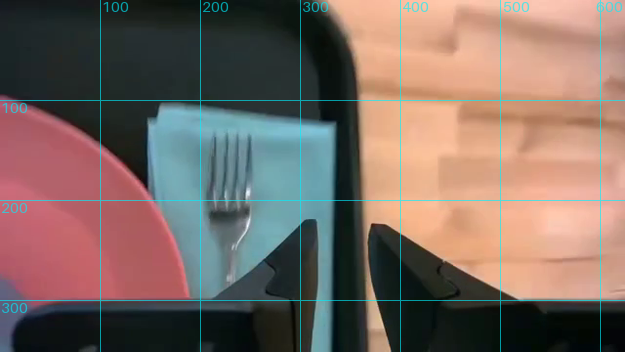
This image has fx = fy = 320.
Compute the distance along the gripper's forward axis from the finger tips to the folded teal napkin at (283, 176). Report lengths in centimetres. I'd say 10.3 cm.
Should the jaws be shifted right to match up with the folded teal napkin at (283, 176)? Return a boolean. False
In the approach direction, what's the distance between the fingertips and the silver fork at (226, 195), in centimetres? Estimated 9.0 cm.
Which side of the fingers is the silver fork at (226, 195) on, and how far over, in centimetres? Something like 6.7 cm left.
